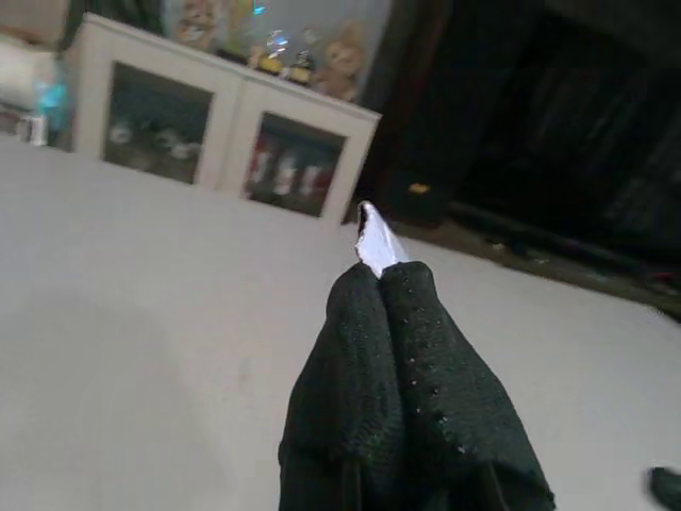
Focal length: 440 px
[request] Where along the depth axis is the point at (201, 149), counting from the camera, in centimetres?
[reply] 103.2 cm or so.
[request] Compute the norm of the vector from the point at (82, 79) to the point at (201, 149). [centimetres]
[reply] Close to 27.2 cm.
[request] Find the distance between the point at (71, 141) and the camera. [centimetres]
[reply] I'd estimate 96.1 cm.
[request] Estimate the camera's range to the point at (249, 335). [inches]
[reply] 13.8 in, roughly.
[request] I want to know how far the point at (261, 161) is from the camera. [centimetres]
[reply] The point at (261, 161) sits about 110.0 cm away.
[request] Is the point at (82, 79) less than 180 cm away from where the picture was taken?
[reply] Yes
